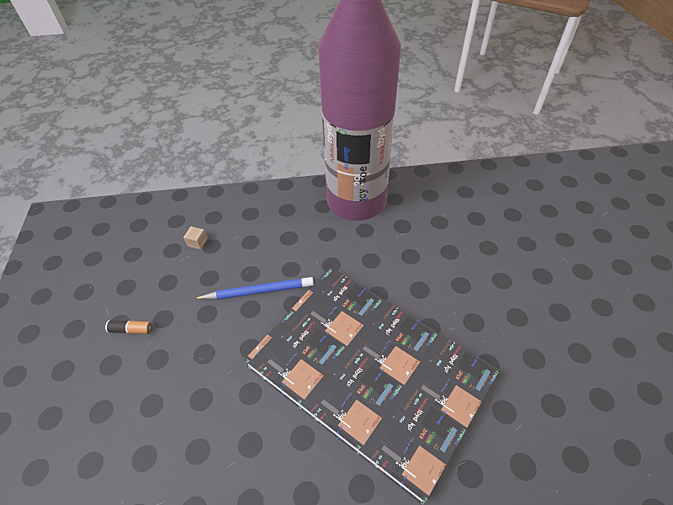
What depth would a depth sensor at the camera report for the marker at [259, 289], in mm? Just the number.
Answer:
555
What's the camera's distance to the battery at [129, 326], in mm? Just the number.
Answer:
523
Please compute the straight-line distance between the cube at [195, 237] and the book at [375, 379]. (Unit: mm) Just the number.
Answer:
302
